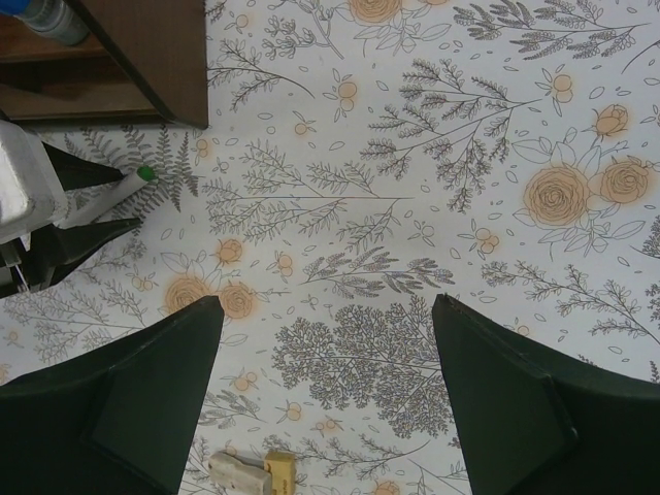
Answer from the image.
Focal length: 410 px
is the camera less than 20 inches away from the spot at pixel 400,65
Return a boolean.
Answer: true
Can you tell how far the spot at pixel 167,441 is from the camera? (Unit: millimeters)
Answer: Maybe 100 millimeters.
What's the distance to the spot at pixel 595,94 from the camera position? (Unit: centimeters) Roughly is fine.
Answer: 25 centimeters, roughly.
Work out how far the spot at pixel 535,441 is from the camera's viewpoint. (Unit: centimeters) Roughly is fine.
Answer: Close to 7 centimeters.
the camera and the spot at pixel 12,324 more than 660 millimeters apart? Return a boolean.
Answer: false
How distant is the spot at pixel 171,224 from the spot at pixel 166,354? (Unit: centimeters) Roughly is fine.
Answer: I'd say 24 centimeters.
